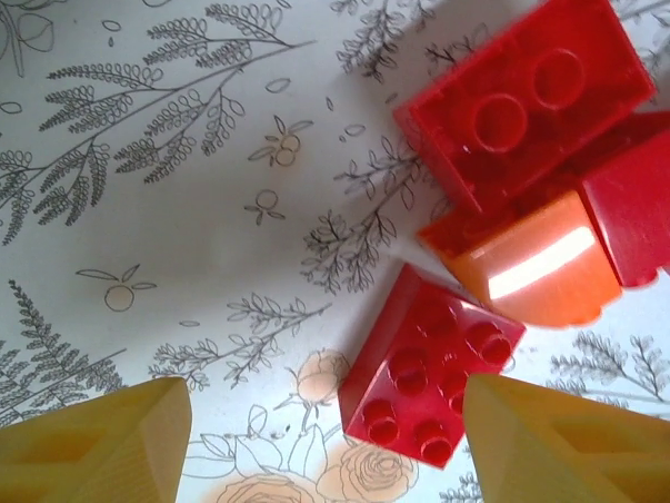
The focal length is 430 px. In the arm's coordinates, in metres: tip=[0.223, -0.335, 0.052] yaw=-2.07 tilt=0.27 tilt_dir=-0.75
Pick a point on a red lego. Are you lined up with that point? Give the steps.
Red lego: at (400, 396)
Spot straight below the gripper: (318, 327)
Error right in the image ≈ 0.020 m
Error up in the image ≈ -0.012 m
Image right, in the arm's axes = (cos(yaw), sin(yaw)) = (cos(-2.07), sin(-2.07)) = (-0.479, -0.878)
Image up, in the arm's axes = (-sin(yaw), cos(yaw)) = (0.878, -0.479)
Move = error right · image right + error up · image up = 0.020 · (-0.479, -0.878) + (-0.012) · (0.878, -0.479) = (-0.020, -0.012) m
New position = tip + move = (0.223, -0.335) + (-0.020, -0.012) = (0.203, -0.347) m
Length of the move = √((-0.020)² + (-0.012)²) = 0.023 m
Lined up (within 0.02 m)? 0.023 ≥ 0.02, so no
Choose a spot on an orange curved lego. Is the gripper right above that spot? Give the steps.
Orange curved lego: at (531, 260)
Spot straight below the gripper: (318, 327)
Error right in the image ≈ 0.046 m
Error up in the image ≈ 0.027 m
Image right, in the arm's axes = (cos(yaw), sin(yaw)) = (cos(-2.07), sin(-2.07)) = (-0.479, -0.878)
Image up, in the arm's axes = (-sin(yaw), cos(yaw)) = (0.878, -0.479)
Move = error right · image right + error up · image up = 0.046 · (-0.479, -0.878) + 0.027 · (0.878, -0.479) = (0.002, -0.053) m
New position = tip + move = (0.223, -0.335) + (0.002, -0.053) = (0.225, -0.388) m
Length of the move = √(0.002² + (-0.053)²) = 0.053 m
Lined up (within 0.02 m)? 0.053 ≥ 0.02, so no
